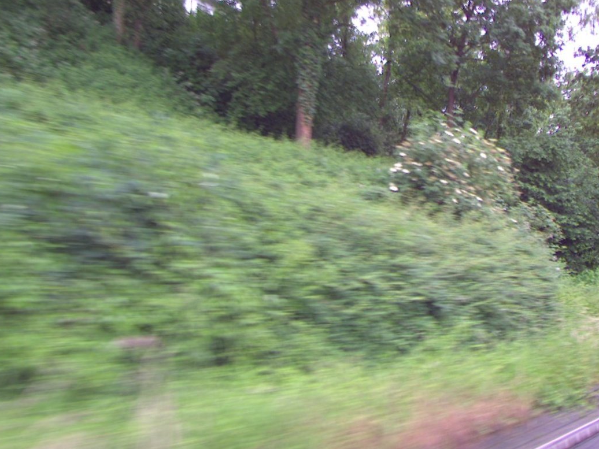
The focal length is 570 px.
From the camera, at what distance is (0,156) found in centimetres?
502

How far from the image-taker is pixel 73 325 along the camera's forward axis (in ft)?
14.1

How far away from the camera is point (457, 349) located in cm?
627

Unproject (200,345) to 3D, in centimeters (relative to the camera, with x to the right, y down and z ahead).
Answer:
(-85, 101, 496)

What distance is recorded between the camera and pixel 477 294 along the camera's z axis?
686 cm

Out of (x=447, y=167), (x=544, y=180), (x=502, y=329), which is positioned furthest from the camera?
(x=544, y=180)

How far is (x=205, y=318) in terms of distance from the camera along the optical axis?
4.91m

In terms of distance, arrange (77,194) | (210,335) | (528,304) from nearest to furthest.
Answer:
(77,194)
(210,335)
(528,304)

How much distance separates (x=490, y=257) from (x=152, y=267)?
4119mm

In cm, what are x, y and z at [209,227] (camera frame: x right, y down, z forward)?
(-81, 3, 526)

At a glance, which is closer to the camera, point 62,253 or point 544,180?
point 62,253

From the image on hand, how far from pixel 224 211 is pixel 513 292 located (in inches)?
156

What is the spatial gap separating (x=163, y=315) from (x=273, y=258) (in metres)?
1.95

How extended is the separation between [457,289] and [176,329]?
355 cm

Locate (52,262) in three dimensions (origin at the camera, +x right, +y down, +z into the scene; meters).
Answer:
(-1.79, 0.27, 4.27)

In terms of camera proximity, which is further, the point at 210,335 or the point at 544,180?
the point at 544,180

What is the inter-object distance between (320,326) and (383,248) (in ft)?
5.64

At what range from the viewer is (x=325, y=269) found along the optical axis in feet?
19.0

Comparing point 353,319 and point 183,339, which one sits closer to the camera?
point 183,339

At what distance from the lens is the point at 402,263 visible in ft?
21.2

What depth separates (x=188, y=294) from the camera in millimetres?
4789

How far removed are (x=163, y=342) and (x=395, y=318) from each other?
2537 mm

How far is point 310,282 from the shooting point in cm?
575
